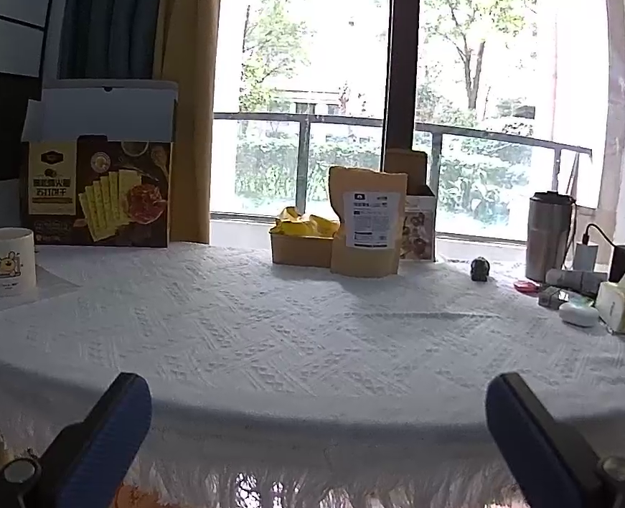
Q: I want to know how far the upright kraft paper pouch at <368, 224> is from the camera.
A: about 74.9 centimeters
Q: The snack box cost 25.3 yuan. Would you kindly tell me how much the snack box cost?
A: The snack box cost 25.3 yuan.
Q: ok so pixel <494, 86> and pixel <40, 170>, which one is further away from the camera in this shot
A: pixel <494, 86>
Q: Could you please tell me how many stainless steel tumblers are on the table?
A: There is one stainless steel tumbler.
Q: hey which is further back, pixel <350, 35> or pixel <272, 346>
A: pixel <350, 35>
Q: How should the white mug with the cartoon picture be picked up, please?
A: Gently, keeping it upright.
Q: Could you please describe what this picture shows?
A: A table with a white textured cloth stands in front of a bright window, holding boxes, a pouch, a mug, a tumbler and other small items, with two dark gripper fingers in the foreground.
